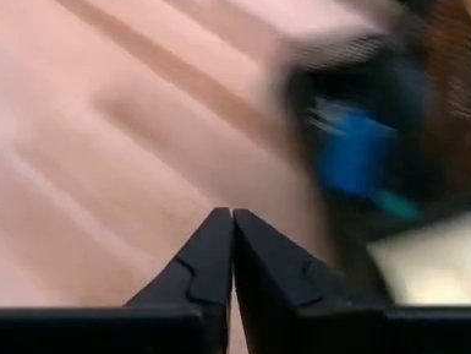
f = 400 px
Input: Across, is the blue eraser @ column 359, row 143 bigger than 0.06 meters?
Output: no
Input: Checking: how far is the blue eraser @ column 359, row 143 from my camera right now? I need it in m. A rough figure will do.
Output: 0.22 meters
